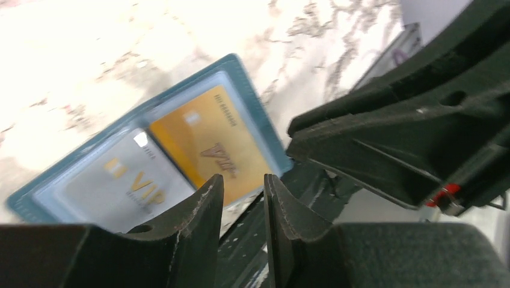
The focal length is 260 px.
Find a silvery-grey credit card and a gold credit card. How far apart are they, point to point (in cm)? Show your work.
Silvery-grey credit card: pixel (124, 187), depth ≈ 16.1 cm
Gold credit card: pixel (202, 134), depth ≈ 17.7 cm
Difference across the image ≈ 5.7 cm
Depth difference = 17.7 - 16.1 = 1.6 cm
Straight-line distance = √(difference across the image² + depth difference²) = √(5.7² + 1.6²) = 5.9 cm
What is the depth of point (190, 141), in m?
0.177
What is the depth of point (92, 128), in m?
0.156
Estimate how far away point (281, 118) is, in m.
0.273
